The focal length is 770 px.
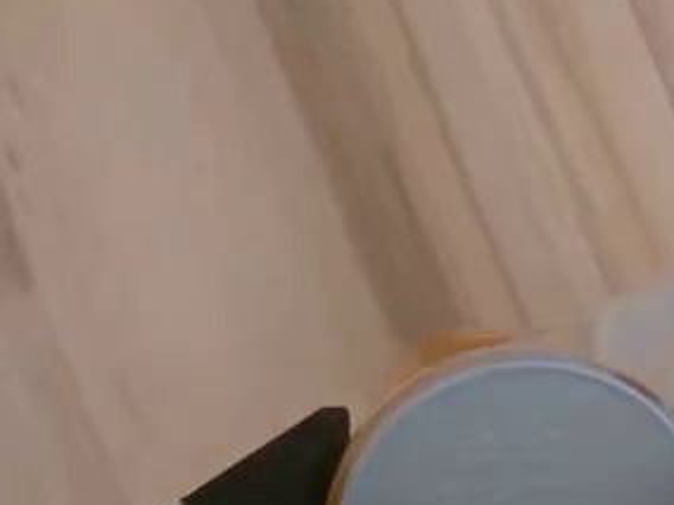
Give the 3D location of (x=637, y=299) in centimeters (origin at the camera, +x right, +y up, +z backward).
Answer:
(12.2, -1.9, -29.8)

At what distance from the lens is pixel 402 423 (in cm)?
8.3

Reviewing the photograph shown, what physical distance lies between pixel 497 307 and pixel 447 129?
73 mm

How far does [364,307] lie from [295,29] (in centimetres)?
10.9

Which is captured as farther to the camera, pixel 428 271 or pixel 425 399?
pixel 428 271

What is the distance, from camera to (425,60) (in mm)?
306

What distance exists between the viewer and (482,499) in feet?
0.268

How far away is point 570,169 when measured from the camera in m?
0.303

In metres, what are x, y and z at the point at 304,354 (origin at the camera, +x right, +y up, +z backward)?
(-0.011, -0.038, -0.291)

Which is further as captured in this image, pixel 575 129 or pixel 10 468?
pixel 575 129

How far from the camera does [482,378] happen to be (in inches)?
3.23

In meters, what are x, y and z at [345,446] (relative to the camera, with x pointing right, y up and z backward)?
(0.001, -0.024, -0.093)

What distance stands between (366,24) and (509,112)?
65mm

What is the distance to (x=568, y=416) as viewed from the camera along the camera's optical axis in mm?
81

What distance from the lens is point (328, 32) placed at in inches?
12.03

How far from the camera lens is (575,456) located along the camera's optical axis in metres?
0.081

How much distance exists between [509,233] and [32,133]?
17.9 cm

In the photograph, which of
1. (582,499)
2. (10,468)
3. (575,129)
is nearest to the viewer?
(582,499)

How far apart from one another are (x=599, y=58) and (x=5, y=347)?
25.1 cm

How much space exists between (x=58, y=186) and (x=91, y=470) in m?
0.103

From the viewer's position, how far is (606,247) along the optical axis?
300 millimetres

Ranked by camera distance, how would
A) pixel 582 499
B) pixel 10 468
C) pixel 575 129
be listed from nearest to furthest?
1. pixel 582 499
2. pixel 10 468
3. pixel 575 129

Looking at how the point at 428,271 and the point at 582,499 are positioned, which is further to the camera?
the point at 428,271
